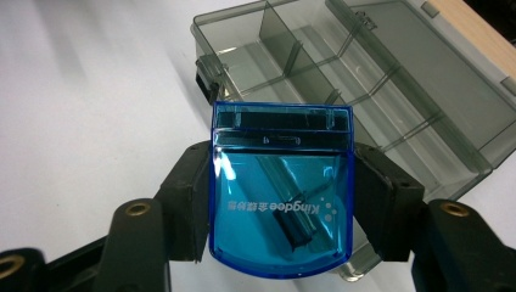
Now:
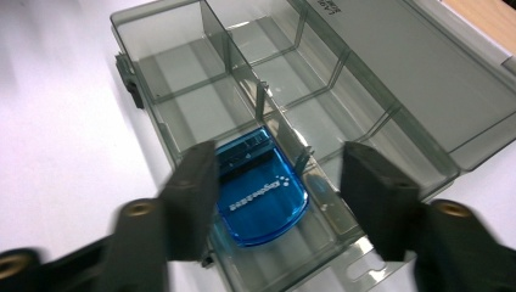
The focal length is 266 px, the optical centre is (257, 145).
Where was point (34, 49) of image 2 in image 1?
[96, 41]
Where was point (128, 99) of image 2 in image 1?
[197, 95]
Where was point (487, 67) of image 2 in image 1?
[490, 84]
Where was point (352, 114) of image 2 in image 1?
[390, 119]
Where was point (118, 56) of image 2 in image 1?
[204, 56]
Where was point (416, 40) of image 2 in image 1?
[435, 57]
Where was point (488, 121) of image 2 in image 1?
[493, 129]
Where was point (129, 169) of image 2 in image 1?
hidden
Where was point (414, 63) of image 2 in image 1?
[434, 78]
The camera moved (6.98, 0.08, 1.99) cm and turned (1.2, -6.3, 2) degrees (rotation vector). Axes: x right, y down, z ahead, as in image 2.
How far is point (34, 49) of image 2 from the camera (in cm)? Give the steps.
In image 1: (96, 41)
Lens distortion: small
With the camera's turn undone = (96, 41) rotated by (-1.2, 6.3, -2) degrees = (131, 58)
Parallax in x = 131 - 34 = 97 px
Pixels from centre = 131 - 257 = -126 px
Depth = (focal length * move right - pixels from centre * move ahead) / parallax = (266 * 6.98 - (-126) * 1.99) / 97 = (1856.68 - (-250.74)) / 97 = 2107.42 / 97 = 21.7 cm
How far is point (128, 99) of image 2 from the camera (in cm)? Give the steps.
In image 1: (197, 95)
Lens distortion: small
With the camera's turn undone = (197, 95) rotated by (-1.2, 6.3, -2) degrees = (226, 103)
Parallax in x = 226 - 128 = 98 px
Pixels from centre = 226 - 257 = -31 px
Depth = (focal length * move right - pixels from centre * move ahead) / parallax = (266 * 6.98 - (-31) * 1.99) / 98 = (1856.68 - (-61.69)) / 98 = 1918.37 / 98 = 19.6 cm
